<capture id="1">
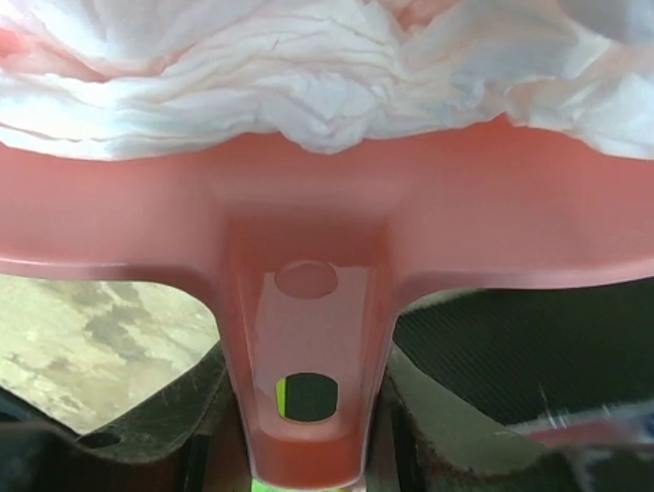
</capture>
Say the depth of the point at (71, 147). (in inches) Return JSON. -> {"answer_in": 3.1}
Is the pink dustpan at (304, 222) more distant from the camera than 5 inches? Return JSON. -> {"answer": false}
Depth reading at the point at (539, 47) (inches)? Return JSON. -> {"answer_in": 3.1}
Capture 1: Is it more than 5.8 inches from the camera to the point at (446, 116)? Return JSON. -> {"answer": false}
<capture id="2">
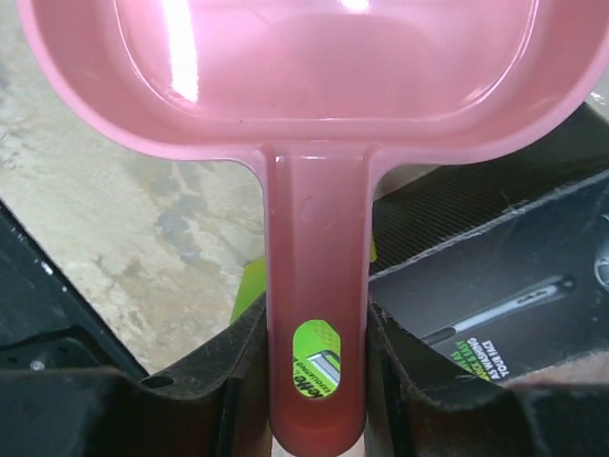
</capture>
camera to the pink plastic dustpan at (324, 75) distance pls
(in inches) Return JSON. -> {"answer_in": 5.0}
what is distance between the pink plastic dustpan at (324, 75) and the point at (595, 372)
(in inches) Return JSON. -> {"answer_in": 11.0}
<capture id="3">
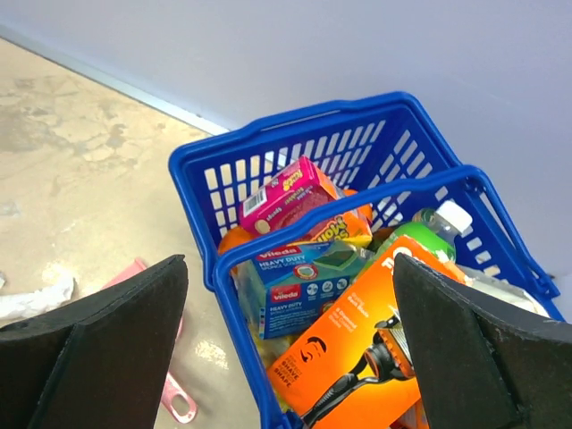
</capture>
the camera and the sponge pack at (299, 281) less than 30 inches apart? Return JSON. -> {"answer": true}
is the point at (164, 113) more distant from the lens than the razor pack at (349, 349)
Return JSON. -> {"answer": true}
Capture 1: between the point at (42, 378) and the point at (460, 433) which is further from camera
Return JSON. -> {"answer": "point at (42, 378)"}
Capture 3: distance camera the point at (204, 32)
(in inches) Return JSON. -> {"answer_in": 18.4}
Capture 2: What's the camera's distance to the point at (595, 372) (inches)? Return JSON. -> {"answer_in": 10.9}
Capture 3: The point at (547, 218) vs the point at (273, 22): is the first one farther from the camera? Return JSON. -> {"answer": true}
